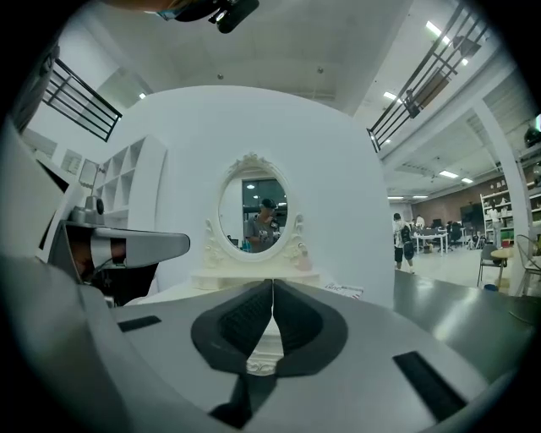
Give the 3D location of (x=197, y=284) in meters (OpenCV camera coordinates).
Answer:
(-0.425, 0.382, 0.613)

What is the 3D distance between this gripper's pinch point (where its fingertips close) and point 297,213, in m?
0.670

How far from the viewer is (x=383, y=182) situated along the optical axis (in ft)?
2.649

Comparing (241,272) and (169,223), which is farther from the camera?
(169,223)

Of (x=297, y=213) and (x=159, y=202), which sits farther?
(x=159, y=202)

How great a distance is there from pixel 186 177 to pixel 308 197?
92.2 cm

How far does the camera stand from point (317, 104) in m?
0.937

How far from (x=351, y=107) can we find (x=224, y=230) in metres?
5.437

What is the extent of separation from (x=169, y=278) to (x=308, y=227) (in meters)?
1.067

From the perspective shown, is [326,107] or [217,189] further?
[326,107]

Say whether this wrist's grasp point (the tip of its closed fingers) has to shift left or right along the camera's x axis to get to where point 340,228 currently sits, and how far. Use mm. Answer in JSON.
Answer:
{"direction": "right", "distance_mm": 442}

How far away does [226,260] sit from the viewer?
742 millimetres

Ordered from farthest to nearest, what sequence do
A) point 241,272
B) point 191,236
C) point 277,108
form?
1. point 277,108
2. point 191,236
3. point 241,272

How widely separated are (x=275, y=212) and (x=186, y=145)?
3.208 ft

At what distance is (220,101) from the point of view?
37.86 inches

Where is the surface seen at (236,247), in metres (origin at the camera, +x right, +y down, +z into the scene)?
(-0.228, 0.191, 0.776)

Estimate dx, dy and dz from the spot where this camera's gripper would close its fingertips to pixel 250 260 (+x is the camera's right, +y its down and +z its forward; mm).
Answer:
(-122, 202, 622)

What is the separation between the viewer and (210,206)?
80.1 centimetres

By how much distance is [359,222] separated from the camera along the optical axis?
765mm

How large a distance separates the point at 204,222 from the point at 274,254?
50.6 cm

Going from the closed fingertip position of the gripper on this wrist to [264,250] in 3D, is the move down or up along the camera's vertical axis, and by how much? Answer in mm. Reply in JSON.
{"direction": "down", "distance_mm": 149}

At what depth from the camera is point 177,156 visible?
900 millimetres

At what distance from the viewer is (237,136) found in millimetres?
873

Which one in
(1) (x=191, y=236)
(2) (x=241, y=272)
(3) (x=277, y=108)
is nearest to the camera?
(2) (x=241, y=272)

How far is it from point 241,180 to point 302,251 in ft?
2.013

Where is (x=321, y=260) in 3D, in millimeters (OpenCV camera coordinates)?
(304, 271, 738)

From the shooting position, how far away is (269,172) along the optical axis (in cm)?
83.5
